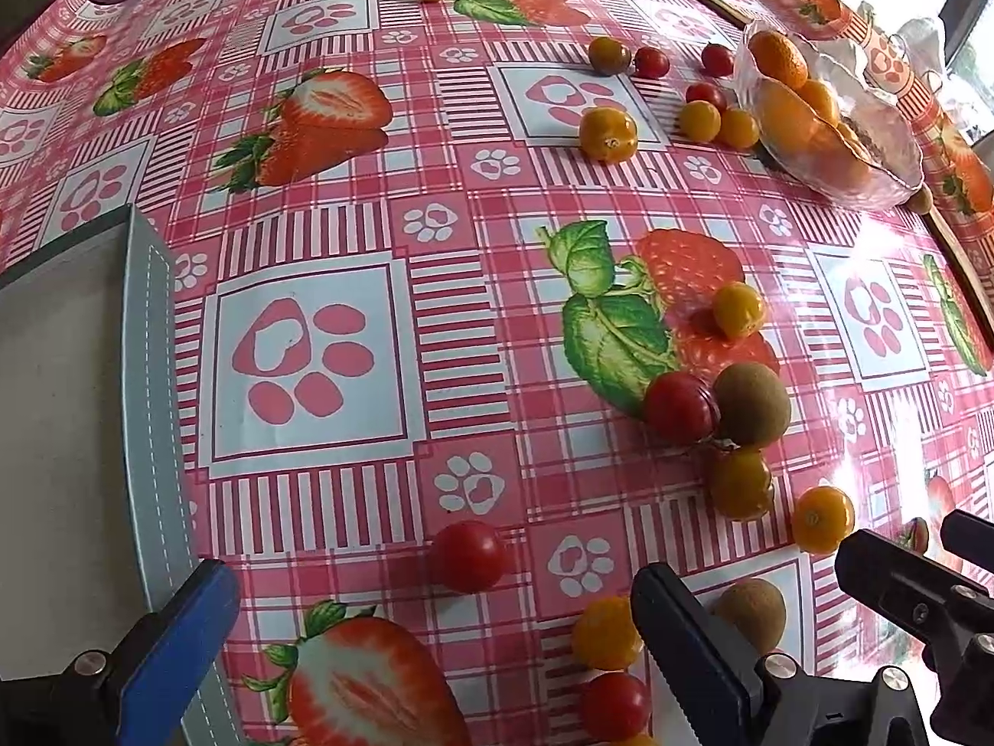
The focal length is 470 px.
Width-wise, the red cherry tomato located at column 468, row 556 comes in at 20 millimeters.
The actual distance between the brown longan located at column 751, row 606 and the yellow tomato located at column 606, row 633 is close to 45 millimeters.
In this image, the depth of the brown longan located at column 751, row 606 is roughly 104 millimeters.
